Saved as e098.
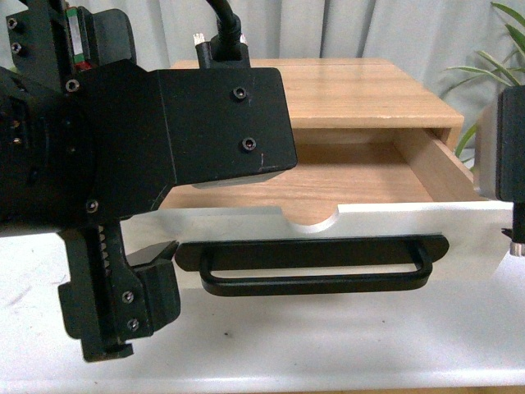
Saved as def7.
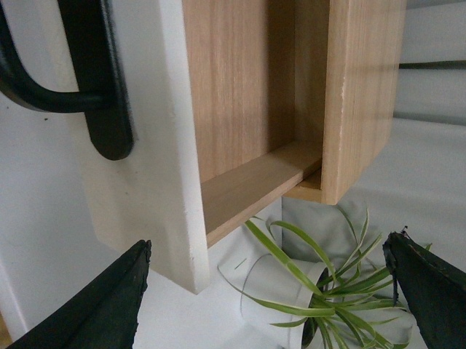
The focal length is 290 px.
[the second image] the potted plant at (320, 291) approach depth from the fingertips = 23.8 centimetres
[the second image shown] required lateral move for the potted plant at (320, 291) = right
